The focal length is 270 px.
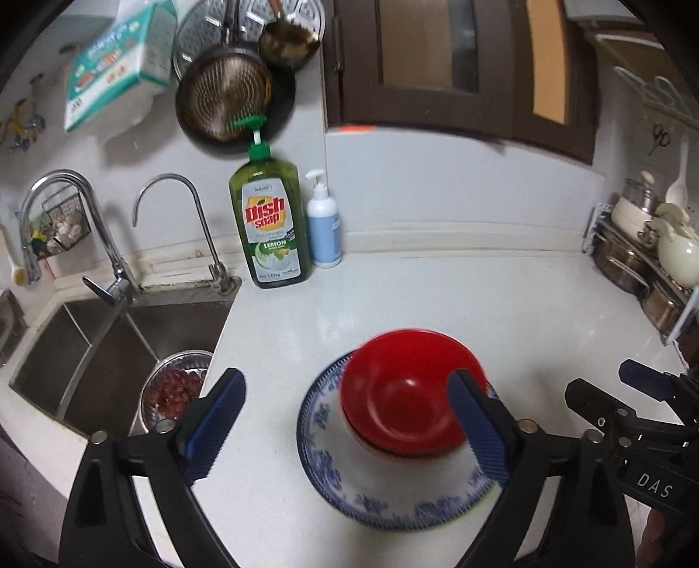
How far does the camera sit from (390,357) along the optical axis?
238 mm

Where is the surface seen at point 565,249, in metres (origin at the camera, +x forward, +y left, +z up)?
(0.533, -0.584, 0.128)

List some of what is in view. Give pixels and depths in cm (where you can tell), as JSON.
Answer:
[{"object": "white desk", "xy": [437, 297], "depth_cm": 41.8}, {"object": "green dish soap bottle", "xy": [271, 227], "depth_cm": 38.3}, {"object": "red bowl", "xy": [403, 393], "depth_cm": 23.7}, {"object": "sink", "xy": [109, 341]}, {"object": "blue-patterned plate", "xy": [331, 471], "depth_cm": 20.1}, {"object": "small white pump bottle", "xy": [324, 227], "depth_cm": 44.1}]

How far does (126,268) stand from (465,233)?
0.741 meters

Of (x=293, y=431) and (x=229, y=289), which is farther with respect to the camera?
(x=229, y=289)

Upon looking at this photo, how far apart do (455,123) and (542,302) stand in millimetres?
360

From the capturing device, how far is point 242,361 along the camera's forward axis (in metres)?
0.334

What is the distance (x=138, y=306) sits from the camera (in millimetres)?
463

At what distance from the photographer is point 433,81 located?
37.0cm

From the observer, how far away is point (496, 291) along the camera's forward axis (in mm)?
423

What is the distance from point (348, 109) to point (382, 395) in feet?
1.579

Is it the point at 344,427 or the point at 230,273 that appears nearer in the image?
the point at 344,427

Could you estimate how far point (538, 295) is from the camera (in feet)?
1.339

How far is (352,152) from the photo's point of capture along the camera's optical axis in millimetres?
424

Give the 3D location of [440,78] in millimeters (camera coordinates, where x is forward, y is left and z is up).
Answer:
(361, -178, 416)

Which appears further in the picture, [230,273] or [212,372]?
[230,273]

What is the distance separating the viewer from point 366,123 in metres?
0.431

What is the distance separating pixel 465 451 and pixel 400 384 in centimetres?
9.6
